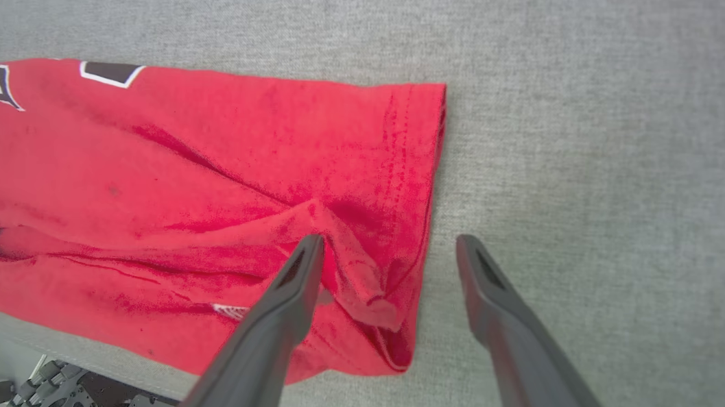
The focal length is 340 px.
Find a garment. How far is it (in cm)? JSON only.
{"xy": [148, 179], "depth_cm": 16.1}
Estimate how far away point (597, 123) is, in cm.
12.3
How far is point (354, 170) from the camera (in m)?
0.140
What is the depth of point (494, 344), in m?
0.079
